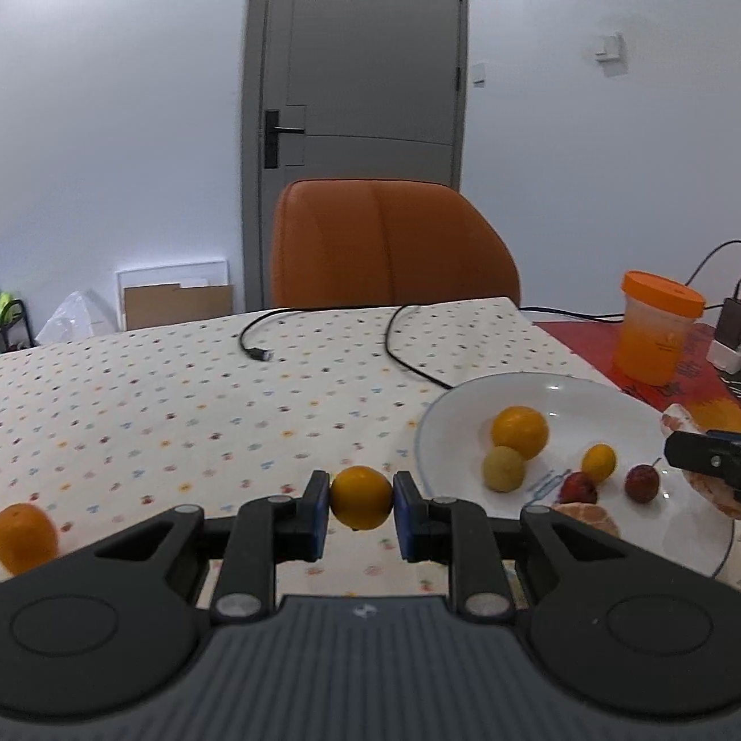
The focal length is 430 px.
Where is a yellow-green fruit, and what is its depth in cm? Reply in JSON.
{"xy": [504, 468], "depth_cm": 23.2}
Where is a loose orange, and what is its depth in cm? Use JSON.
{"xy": [24, 536], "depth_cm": 15.2}
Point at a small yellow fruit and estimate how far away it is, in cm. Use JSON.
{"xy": [598, 462], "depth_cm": 23.9}
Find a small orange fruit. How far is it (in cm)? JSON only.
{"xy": [361, 496], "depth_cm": 12.9}
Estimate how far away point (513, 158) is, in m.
1.25
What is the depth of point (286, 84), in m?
1.28
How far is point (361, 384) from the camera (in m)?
0.36
